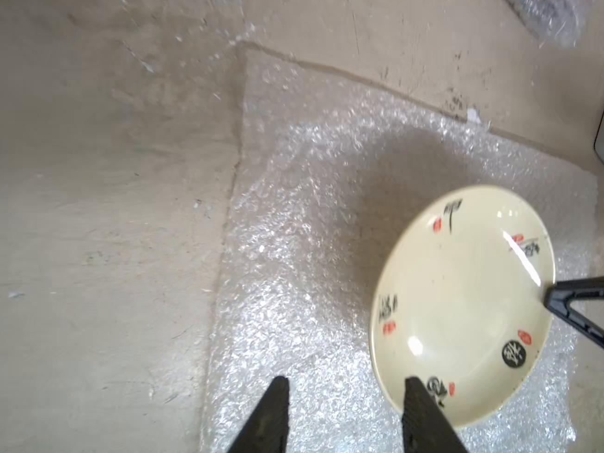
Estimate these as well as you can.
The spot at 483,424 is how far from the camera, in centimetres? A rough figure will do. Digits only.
29
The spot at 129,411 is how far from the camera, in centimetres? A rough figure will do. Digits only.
20
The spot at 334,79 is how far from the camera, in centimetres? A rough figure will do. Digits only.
21
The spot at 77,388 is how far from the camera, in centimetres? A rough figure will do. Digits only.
19
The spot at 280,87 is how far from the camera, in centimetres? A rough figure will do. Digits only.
20
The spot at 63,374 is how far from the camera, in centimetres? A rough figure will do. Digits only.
19
